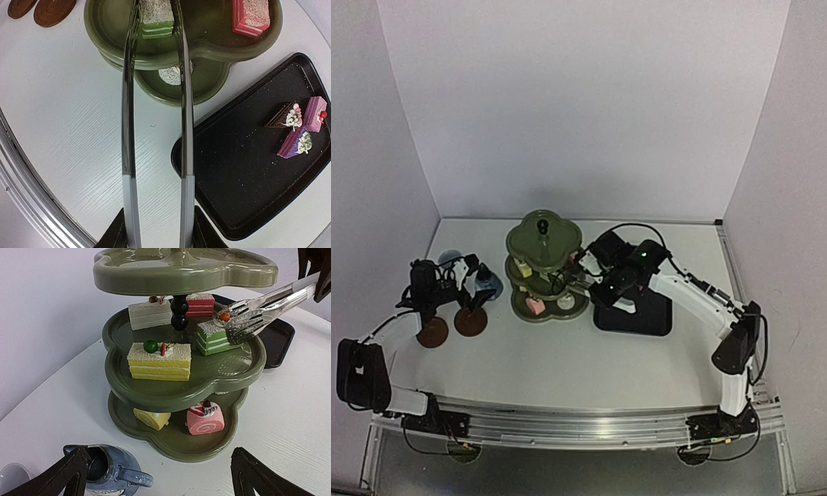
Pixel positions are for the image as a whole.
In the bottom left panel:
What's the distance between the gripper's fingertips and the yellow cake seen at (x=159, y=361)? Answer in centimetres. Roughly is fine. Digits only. 10
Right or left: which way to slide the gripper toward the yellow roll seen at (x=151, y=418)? left
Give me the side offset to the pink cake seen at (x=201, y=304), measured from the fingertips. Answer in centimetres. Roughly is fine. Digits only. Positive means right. 7
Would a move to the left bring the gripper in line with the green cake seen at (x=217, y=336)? no
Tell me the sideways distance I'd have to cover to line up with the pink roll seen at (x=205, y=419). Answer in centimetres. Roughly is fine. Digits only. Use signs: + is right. 7
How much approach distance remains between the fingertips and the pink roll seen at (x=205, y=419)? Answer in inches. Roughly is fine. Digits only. 5
